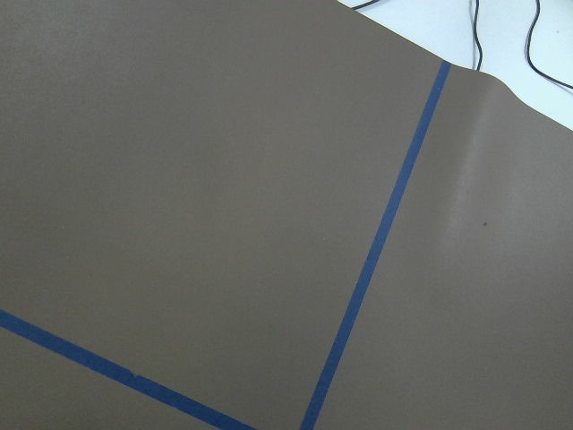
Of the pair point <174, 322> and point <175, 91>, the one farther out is point <175, 91>.
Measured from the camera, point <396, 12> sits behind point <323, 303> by 237 mm.
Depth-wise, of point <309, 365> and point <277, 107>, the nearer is point <309, 365>.
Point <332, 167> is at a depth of 376 mm.
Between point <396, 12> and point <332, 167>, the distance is 334 mm.
